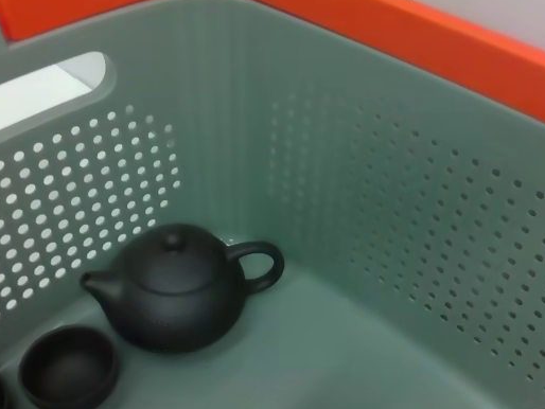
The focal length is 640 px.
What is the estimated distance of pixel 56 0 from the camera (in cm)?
28.8

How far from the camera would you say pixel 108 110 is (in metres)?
0.332

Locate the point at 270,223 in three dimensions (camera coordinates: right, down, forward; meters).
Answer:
(-0.001, 0.012, 0.408)

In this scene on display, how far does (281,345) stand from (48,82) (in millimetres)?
339

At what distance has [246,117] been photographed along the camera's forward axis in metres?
0.361

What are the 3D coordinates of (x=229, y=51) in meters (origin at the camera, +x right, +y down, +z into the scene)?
(-0.022, -0.080, 0.337)

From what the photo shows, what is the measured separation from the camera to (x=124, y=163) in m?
0.355

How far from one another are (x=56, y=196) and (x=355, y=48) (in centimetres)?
16.9

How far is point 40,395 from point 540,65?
0.278 m

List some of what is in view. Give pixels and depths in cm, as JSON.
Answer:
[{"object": "teapot", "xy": [172, 289], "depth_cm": 33.8}]

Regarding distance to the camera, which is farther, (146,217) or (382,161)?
(146,217)

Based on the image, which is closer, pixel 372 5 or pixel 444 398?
pixel 372 5

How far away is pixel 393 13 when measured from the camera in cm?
27.2

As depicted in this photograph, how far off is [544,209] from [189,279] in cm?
17.9

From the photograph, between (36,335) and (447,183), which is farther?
(36,335)

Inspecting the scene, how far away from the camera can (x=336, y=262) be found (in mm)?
383

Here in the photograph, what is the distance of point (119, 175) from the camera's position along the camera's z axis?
35.7 cm

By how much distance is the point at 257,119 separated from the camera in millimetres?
358
